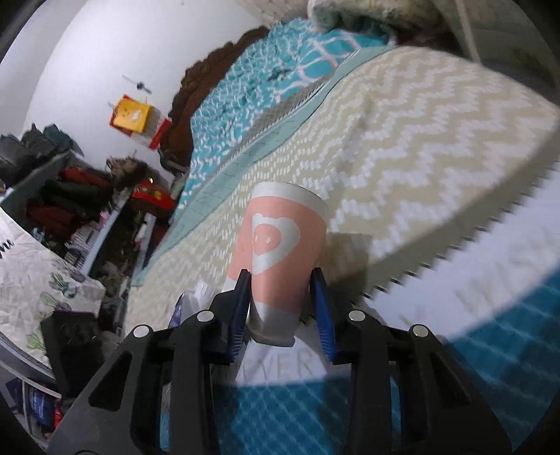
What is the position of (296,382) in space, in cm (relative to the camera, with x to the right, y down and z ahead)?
(1.1, 10.0, 11.1)

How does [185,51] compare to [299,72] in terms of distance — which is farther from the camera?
[185,51]

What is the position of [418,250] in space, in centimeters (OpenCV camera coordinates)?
(7.6, 1.4, 10.0)

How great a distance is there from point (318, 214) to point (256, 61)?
192.7 centimetres

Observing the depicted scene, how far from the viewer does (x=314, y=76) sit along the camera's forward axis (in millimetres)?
397

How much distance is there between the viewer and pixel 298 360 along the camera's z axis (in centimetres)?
12.0

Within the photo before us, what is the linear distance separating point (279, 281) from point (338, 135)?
0.575 ft

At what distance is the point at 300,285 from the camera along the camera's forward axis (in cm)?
10.0

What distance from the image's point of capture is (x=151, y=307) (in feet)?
1.52

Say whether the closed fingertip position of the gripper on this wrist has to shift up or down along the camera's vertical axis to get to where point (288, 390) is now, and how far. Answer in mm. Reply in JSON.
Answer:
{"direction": "down", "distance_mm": 71}

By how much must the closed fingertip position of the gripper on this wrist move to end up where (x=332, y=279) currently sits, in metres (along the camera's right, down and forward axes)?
(0.034, -0.001, 0.008)

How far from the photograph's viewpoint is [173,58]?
1.51 meters

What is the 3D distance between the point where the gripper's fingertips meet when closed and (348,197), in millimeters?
84

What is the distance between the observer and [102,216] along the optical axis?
1422mm

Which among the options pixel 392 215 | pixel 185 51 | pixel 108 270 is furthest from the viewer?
pixel 185 51

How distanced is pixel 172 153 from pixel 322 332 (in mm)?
2408

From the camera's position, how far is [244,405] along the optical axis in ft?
0.41

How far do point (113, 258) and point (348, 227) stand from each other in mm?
1895

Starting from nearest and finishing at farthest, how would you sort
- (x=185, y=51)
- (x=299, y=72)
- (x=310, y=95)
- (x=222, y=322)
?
(x=222, y=322) < (x=310, y=95) < (x=299, y=72) < (x=185, y=51)

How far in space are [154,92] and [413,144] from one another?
8.007 feet

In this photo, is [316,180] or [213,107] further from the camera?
[213,107]

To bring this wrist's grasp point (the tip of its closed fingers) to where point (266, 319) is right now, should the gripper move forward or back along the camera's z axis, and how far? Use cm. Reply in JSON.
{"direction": "back", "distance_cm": 3.8}

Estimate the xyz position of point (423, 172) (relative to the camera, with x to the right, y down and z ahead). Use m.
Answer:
(0.095, -0.035, 0.117)

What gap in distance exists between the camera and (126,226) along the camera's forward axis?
1708 millimetres

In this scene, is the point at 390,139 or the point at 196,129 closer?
the point at 390,139

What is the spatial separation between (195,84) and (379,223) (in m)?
2.28

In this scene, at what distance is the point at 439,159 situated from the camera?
0.11m
